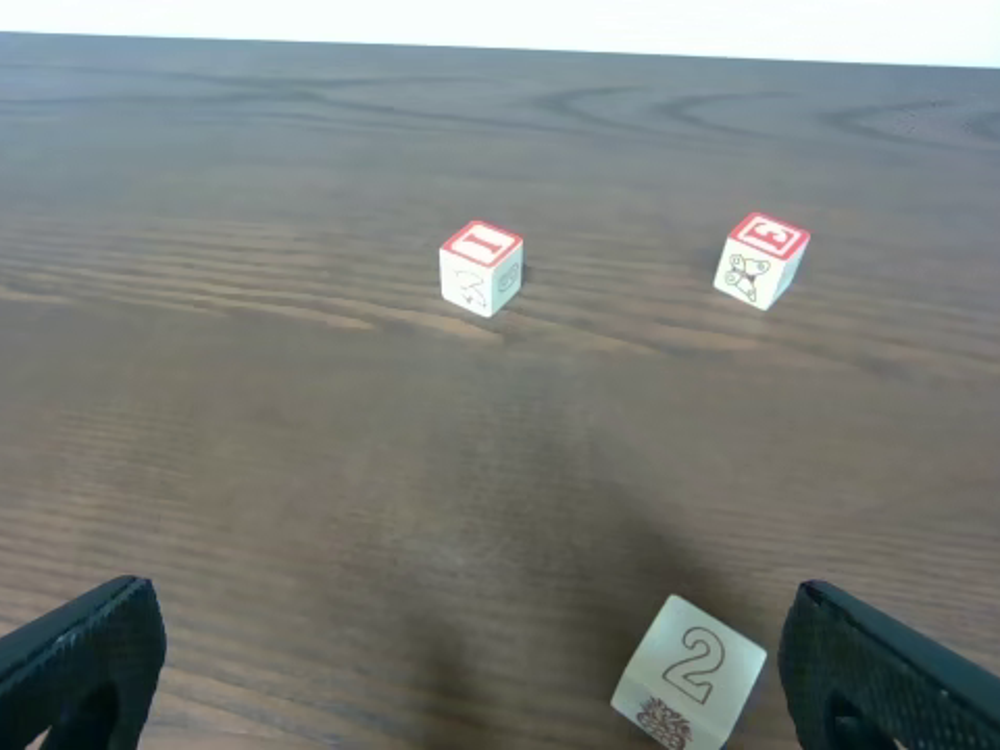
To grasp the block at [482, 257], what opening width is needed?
Around 3.9 centimetres, I'd say.
